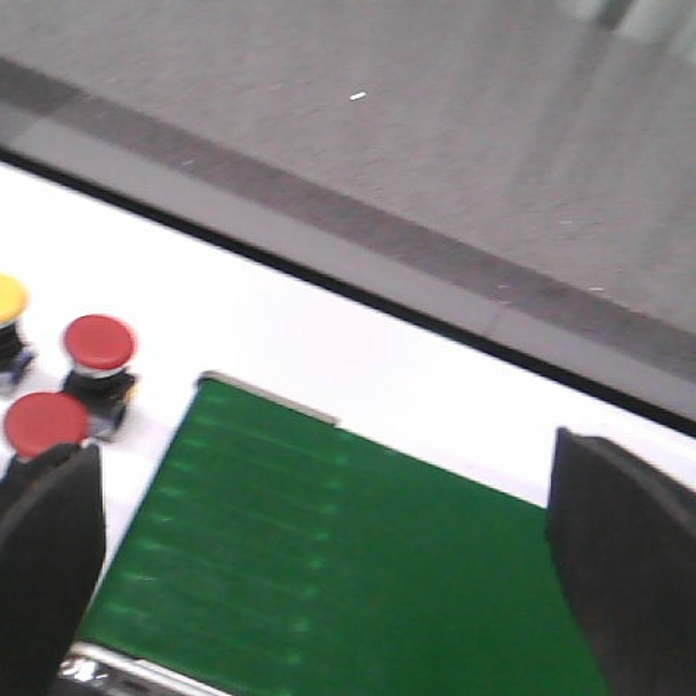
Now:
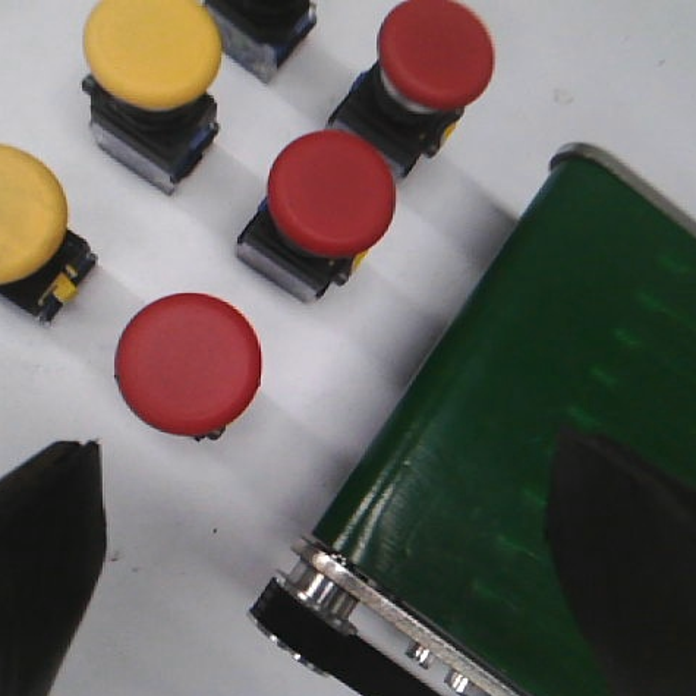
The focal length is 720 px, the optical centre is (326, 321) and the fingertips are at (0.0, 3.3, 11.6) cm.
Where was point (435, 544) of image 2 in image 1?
[163, 618]
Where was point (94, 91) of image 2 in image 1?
out of view
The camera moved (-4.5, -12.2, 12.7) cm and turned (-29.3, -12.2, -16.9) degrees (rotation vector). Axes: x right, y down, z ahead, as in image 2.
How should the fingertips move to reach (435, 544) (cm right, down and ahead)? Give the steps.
Same point in image 1: (163, 618)
Lens distortion: small
Without the rotation = (163, 618) rotated by (29.3, 12.2, 16.9) degrees = (305, 202)
Shift in y = 202 - 544 = -342 px
Pixels from centre = 202 - 321 = -119 px
Depth = (focal length * move down - pixels from centre * move ahead) / shift = (720 * (-12.2) - (-119) * 12.7) / (-342) = (-8784 - (-1511.3)) / (-342) = -7272.7 / (-342) = 21.3 cm
Right of the camera = (x - centre x) * depth / focal length = (435 - 326) * 21.3 / 720 = 3.2 cm
Down from the camera = (y - centre y) * depth / focal length = (544 - 321) * 21.3 / 720 = 6.6 cm
Offset = (right, down, depth) - fingertips = (3.2, 6.6, 21.3) - (0.0, 3.3, 11.6) = (3.2, 3.3, 9.7) cm
If I closed now, would that point be between the fingertips? no
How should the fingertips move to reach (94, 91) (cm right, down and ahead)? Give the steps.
Same point in image 1: out of view, so can't triangulate
Estimated depth: about 23.5 cm
Right of the camera = (x - centre x) * depth / focal length = (94 - 326) * 23.5 / 720 = -7.6 cm
Down from the camera = (y - centre y) * depth / focal length = (91 - 321) * 23.5 / 720 = -7.5 cm
Offset = (right, down, depth) - fingertips = (-7.6, -7.5, 23.5) - (0.0, 3.3, 11.6) = (-7.6, -10.8, 11.9) cm
If I closed now, would that point be between the fingertips? no
